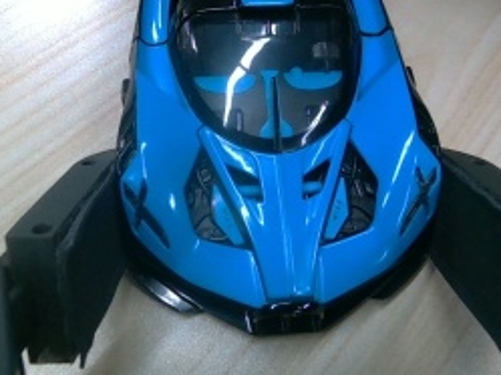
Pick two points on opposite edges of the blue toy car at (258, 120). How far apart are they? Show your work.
Physical size ≈ 6.0 cm
Endpoints: (121, 120), (431, 120)
Size in pixels = 431 - 121 = 310 px
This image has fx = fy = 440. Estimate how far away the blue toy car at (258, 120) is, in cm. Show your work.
Distance = focal length * physical size / size in pixels = 440 * 6.0 / 310 = 8.5 cm
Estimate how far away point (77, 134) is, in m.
0.12
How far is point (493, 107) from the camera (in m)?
0.13
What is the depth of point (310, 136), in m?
0.08
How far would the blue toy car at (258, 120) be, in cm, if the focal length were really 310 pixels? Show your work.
Distance = focal length * physical size / size in pixels = 310 * 6.0 / 310 = 6.0 cm
